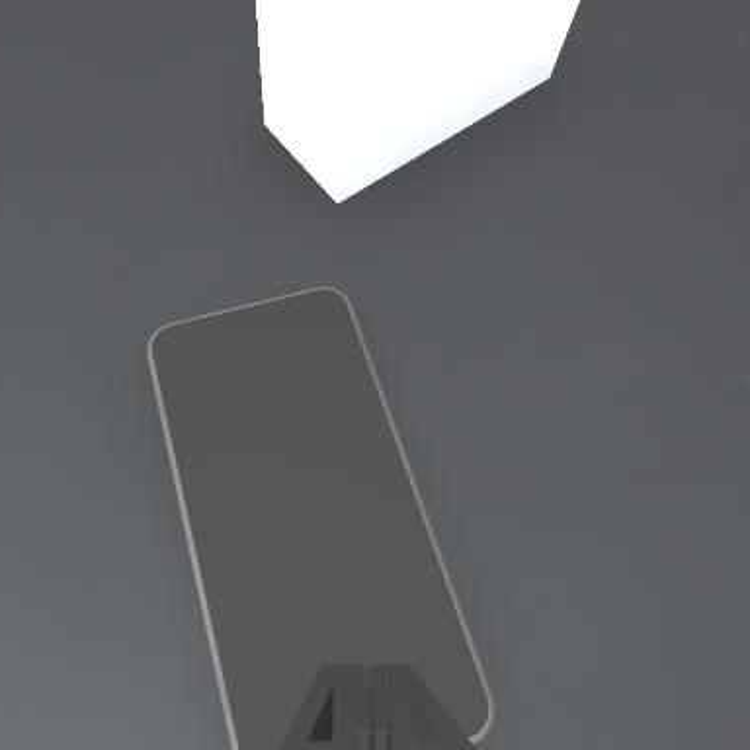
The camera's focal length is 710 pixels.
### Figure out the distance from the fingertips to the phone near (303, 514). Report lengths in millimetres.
101 millimetres

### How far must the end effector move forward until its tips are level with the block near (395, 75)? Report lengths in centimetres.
15.3 centimetres

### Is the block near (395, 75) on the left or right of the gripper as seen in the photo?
Right

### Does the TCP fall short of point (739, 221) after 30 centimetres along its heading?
Nope

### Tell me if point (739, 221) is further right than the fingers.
Yep

